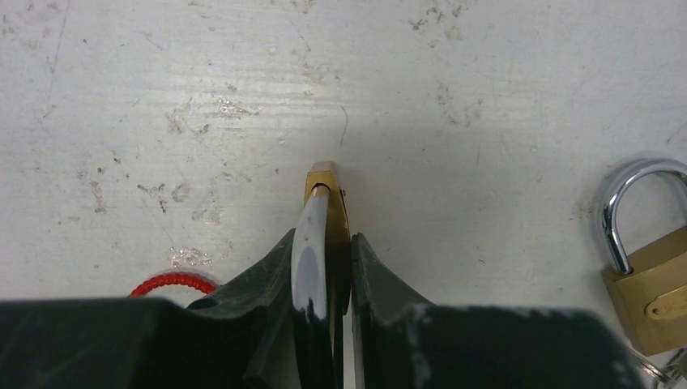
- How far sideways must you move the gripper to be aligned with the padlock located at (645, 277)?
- right by 15.9 centimetres
